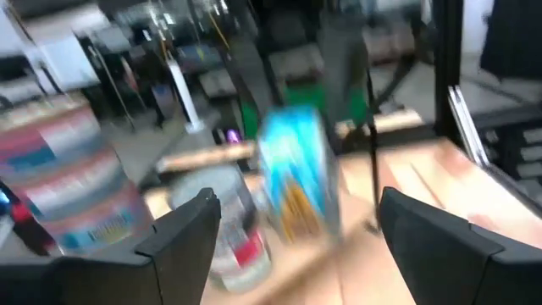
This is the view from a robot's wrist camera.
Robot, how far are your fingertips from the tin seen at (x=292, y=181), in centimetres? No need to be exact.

3

